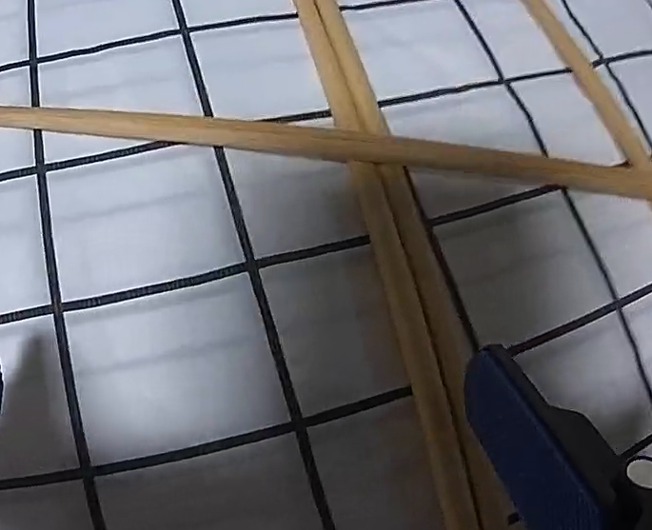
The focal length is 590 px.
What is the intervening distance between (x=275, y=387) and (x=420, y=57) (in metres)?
0.109

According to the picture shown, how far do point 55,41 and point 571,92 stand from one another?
16.6cm

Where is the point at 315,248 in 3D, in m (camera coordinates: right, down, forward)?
(-0.003, -0.004, 0.142)

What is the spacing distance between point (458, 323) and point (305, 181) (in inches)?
2.07

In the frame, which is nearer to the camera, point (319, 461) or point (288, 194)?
point (319, 461)

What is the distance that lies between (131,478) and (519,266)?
108mm

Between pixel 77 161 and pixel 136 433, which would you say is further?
pixel 77 161

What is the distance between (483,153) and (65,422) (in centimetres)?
12.9

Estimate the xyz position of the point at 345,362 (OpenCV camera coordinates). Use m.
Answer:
(0.005, 0.022, 0.133)

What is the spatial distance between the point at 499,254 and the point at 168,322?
0.085 metres

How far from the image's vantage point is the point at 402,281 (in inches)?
5.57

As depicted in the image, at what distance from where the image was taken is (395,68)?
16.8 cm

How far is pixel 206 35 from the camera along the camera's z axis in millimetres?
161

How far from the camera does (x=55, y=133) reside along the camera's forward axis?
0.463 feet

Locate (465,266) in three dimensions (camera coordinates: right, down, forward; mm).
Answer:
(36, 1, 147)

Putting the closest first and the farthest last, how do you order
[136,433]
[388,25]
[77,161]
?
1. [136,433]
2. [77,161]
3. [388,25]

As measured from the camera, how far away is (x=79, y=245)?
132 mm

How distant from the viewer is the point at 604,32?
0.622 ft

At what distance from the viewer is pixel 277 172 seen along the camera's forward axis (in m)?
0.148

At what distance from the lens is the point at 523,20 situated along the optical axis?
18.5 cm

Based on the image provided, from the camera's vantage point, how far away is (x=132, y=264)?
0.132m

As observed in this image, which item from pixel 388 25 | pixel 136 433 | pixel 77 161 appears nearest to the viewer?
pixel 136 433

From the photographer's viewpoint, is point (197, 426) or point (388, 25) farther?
point (388, 25)
